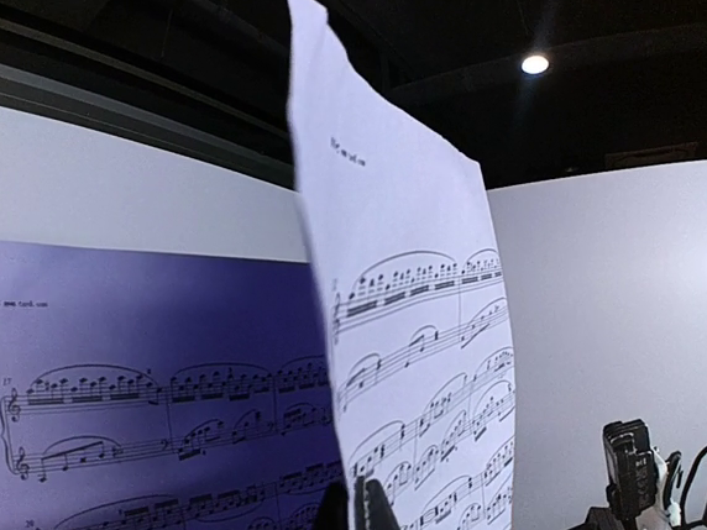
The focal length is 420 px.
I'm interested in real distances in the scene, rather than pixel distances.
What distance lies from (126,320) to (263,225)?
0.514 meters

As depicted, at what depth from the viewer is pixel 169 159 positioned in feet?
1.679

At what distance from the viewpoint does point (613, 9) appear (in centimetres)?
176.3

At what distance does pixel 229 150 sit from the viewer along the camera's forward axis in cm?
288.8

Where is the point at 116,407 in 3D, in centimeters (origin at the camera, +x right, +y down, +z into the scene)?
(-7.9, 4.8, 12.2)

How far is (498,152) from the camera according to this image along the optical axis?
3.209 m

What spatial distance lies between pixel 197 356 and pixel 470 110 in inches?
121.07

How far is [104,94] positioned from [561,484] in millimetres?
2919

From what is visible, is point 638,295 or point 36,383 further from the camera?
point 638,295

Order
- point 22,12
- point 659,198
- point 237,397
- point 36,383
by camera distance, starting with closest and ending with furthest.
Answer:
point 36,383
point 237,397
point 659,198
point 22,12

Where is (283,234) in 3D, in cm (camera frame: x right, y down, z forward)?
(-11.0, -4.9, 66.4)

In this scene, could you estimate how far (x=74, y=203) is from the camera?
1.336 ft

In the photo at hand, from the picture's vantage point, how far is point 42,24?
1.541 m

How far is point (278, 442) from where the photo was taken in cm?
16.5

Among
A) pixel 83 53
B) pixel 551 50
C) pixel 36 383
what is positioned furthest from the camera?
pixel 551 50

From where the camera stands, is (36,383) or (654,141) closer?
(36,383)

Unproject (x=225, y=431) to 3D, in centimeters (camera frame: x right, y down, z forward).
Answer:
(-4.9, 6.4, 14.9)

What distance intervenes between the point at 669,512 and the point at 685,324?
20.49 inches

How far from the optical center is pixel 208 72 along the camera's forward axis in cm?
234.7

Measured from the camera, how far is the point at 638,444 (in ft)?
0.574

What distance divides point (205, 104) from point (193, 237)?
7.138 feet

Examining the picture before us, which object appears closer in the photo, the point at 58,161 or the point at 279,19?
the point at 58,161

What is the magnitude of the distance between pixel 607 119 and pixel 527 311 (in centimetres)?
264.0
